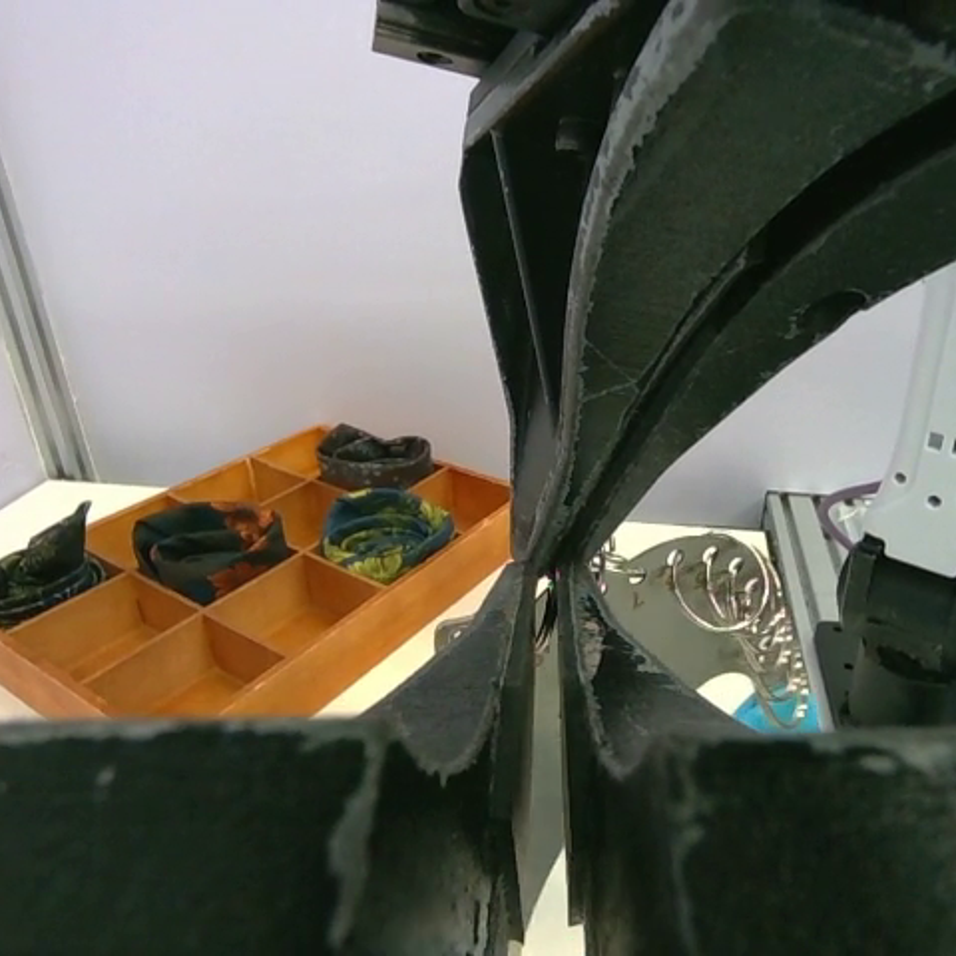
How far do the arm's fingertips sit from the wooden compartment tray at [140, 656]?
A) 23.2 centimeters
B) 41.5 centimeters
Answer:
B)
